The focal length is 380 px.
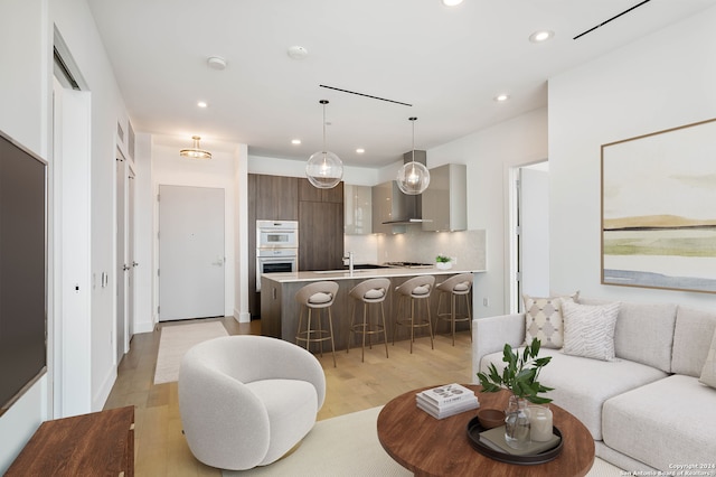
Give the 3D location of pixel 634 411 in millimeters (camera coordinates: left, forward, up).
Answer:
(-1451, 1978, -906)

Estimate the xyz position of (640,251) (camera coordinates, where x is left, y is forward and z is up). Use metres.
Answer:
(-2.19, 2.92, -0.10)

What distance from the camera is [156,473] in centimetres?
213

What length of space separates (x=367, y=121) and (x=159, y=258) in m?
4.03

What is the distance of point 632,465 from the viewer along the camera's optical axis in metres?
1.98

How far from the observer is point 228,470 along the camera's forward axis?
2168 millimetres

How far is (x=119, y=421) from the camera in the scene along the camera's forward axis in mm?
1568

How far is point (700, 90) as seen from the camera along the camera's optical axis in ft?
8.64

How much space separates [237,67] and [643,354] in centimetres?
394

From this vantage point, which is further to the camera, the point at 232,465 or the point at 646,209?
the point at 646,209

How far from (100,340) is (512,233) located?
182 inches

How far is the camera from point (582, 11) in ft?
8.59

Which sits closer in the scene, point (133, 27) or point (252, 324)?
point (133, 27)

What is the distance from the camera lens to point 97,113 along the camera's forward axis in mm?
2887

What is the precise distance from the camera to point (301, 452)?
2309 mm

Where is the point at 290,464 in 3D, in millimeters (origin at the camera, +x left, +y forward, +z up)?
(393, 2191, -1309)

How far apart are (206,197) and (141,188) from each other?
118cm

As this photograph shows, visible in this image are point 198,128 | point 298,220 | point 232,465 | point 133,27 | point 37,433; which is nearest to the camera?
point 37,433

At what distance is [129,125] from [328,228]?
3547mm

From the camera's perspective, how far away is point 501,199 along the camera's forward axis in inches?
201

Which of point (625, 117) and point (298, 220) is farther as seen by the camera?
point (298, 220)

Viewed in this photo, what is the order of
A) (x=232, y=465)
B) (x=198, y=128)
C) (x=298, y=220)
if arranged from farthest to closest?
(x=298, y=220)
(x=198, y=128)
(x=232, y=465)

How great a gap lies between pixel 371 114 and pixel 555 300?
9.81 feet
